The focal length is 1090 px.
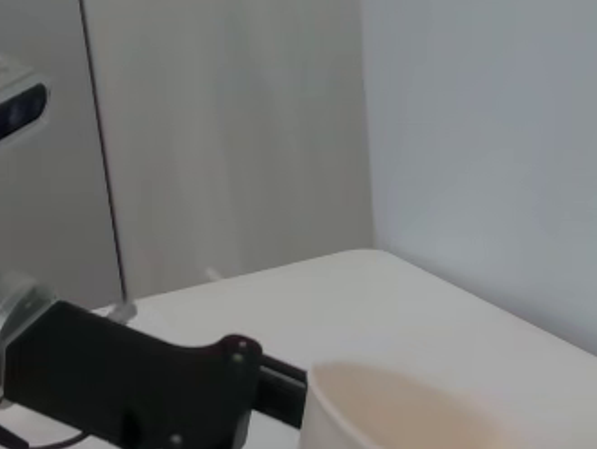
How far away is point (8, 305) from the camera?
1.385ft

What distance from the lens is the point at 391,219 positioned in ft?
3.09

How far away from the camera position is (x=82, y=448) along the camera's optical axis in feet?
2.08

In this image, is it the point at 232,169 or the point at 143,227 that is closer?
the point at 232,169

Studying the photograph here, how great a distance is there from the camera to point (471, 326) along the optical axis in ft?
2.57

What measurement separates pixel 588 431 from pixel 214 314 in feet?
0.99

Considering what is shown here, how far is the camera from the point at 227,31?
4.939 ft

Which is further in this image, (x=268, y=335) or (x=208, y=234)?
(x=208, y=234)

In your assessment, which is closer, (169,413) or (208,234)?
(169,413)

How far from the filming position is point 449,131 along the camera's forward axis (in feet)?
2.77

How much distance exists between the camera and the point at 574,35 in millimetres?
706

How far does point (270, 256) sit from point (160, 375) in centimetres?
112.7

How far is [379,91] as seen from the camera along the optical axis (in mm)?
922

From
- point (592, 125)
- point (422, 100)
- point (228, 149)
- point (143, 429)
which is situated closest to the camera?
point (143, 429)

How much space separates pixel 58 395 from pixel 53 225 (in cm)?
166.3

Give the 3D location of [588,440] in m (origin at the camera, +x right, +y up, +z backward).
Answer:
(0.162, -0.121, -0.625)

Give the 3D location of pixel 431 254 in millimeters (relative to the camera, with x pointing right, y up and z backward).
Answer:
(108, -24, -895)

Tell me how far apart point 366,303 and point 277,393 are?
0.41 m

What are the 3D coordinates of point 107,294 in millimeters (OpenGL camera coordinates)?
(-372, -136, -2117)

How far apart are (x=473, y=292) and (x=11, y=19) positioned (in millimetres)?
1286

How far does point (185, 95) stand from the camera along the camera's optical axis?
5.496 ft

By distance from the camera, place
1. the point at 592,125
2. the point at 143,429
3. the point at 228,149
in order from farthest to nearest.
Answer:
the point at 228,149 > the point at 592,125 > the point at 143,429

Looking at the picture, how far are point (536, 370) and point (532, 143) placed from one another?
0.16 meters
